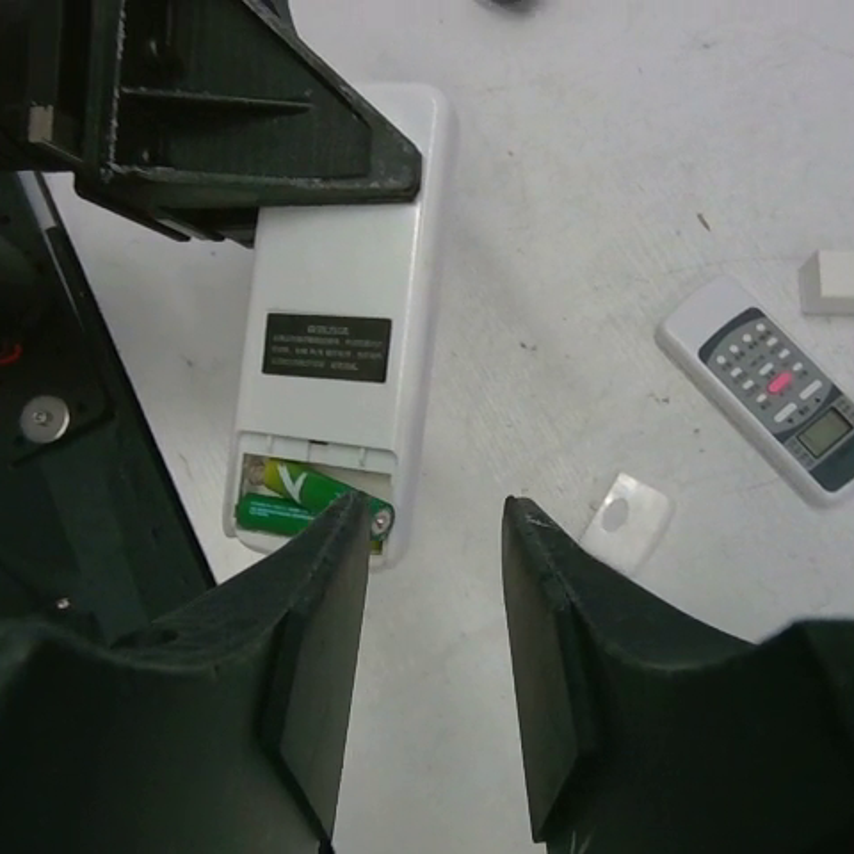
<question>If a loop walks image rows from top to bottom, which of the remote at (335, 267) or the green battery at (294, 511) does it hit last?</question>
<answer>The green battery.</answer>
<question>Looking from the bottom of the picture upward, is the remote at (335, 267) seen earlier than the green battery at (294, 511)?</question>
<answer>No.</answer>
